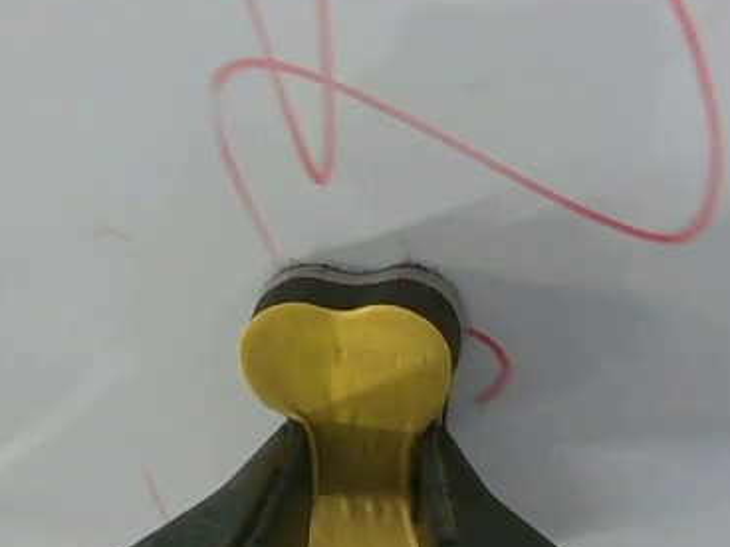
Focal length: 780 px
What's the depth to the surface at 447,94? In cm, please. 13.3 cm.
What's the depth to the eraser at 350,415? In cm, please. 12.8 cm.
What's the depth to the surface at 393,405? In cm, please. 12.6 cm.
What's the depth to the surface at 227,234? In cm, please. 15.1 cm.
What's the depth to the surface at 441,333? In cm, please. 12.3 cm.
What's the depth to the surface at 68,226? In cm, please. 15.7 cm.
